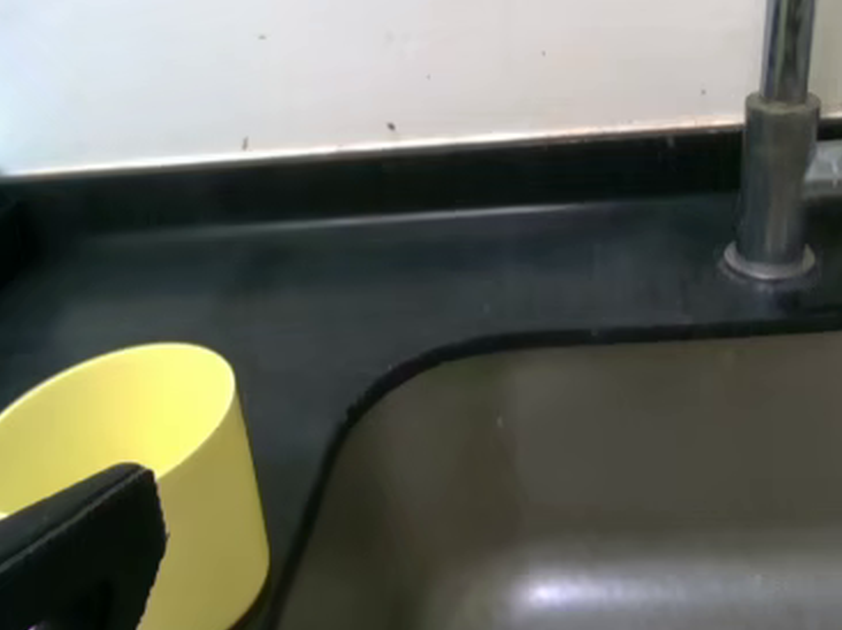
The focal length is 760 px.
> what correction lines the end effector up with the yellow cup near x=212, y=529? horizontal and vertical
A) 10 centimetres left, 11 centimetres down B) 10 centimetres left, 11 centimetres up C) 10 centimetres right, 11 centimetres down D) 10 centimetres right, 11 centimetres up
A)
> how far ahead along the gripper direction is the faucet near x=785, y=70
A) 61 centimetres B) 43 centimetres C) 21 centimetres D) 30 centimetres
D)
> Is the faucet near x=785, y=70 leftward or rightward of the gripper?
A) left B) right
B)
